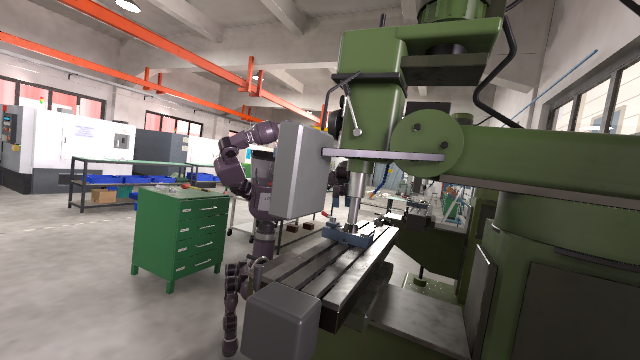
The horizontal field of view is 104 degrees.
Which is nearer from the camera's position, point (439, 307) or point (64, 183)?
point (439, 307)

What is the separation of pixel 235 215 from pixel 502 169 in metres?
5.538

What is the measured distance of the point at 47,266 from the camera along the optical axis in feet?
8.448

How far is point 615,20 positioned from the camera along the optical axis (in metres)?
2.222

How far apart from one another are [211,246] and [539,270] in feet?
9.063

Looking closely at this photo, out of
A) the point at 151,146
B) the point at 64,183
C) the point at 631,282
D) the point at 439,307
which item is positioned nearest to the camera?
the point at 631,282

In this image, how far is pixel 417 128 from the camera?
846 millimetres

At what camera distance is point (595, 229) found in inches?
23.69

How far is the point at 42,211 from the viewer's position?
416.0cm

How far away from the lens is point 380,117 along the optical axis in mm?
941

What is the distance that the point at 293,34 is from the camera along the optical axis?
18.855 ft

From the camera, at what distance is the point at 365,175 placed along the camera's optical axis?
3.395ft

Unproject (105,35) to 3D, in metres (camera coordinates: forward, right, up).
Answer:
(8.186, -6.917, 4.660)

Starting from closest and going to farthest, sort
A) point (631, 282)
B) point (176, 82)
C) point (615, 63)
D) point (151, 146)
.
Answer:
1. point (631, 282)
2. point (615, 63)
3. point (151, 146)
4. point (176, 82)

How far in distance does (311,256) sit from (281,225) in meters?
2.817

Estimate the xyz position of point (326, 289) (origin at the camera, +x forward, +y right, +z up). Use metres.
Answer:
(0.736, 0.019, -0.317)

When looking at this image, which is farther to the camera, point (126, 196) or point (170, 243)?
point (126, 196)

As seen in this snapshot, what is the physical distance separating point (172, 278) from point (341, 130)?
2273 millimetres

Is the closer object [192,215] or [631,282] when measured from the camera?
[631,282]

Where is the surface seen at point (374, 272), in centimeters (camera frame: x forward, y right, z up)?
(104.1, 22.4, -37.9)

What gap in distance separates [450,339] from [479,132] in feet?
2.203

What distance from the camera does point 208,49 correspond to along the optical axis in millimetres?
6860

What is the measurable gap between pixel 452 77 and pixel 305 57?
531.2cm
